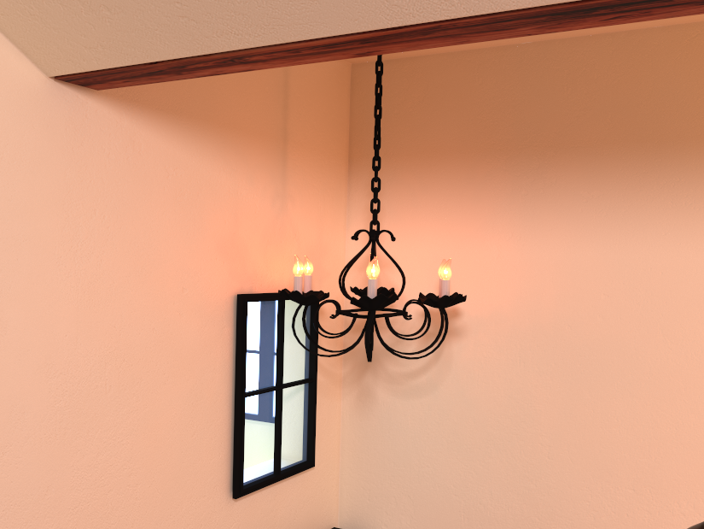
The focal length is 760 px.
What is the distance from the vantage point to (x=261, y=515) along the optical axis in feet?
8.19

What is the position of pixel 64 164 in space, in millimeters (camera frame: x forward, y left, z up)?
(1776, 667, 231)

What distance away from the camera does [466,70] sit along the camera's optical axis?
2.68 metres

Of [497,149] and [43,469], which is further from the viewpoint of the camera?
[497,149]

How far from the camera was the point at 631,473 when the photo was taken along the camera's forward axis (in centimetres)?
238

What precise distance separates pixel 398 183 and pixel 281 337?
0.73 metres

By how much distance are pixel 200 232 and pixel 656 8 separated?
1.39 metres

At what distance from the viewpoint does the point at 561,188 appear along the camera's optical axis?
2.49 metres

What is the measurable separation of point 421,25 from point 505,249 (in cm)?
140

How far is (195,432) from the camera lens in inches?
86.4

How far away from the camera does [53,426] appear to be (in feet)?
5.79

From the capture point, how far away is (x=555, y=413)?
8.20ft

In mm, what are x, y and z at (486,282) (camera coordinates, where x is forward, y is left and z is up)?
(2616, -468, -62)

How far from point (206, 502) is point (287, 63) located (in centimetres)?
135

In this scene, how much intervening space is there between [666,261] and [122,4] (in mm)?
1725

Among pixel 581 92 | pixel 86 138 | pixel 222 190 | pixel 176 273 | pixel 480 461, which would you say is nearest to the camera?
pixel 86 138

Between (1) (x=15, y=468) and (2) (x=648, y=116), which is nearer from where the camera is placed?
(1) (x=15, y=468)

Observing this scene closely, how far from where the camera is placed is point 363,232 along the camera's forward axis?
9.39 feet

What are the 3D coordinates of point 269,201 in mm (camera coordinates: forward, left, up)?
(2469, 268, 205)

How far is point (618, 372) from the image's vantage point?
2.40m

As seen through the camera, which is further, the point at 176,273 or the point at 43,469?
the point at 176,273

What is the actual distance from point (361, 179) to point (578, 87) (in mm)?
849

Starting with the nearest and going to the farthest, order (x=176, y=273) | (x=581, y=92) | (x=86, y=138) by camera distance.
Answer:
(x=86, y=138) → (x=176, y=273) → (x=581, y=92)
